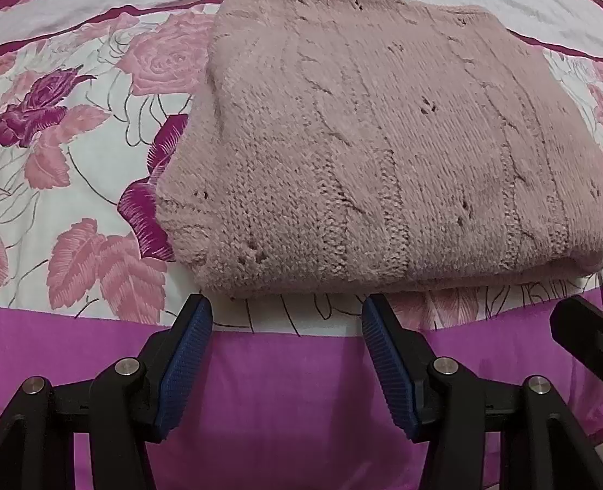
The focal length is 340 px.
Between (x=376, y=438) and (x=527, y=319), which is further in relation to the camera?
(x=527, y=319)

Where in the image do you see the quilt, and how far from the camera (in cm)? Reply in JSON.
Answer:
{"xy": [14, 356], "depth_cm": 11.4}

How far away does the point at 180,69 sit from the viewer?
7.35 inches

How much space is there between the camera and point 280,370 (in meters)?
0.132

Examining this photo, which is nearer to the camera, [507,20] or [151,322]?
[151,322]

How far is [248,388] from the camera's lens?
0.128m

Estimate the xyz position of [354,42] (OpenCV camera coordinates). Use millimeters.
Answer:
(27, -99, 142)

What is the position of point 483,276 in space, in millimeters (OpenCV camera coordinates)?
(75, 14, 124)

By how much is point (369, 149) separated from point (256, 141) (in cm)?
3.8

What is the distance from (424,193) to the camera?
10.8cm

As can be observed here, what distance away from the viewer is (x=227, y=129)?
0.105 m

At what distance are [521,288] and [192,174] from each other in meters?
0.170

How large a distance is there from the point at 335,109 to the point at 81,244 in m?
0.128

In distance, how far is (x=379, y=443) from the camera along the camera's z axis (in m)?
0.121

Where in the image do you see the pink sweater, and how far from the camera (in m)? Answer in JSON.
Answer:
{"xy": [374, 132], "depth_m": 0.112}

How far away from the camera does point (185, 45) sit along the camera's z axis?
0.199 m

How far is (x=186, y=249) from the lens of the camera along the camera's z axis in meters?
0.105

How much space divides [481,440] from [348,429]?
80mm

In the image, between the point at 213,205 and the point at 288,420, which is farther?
the point at 288,420
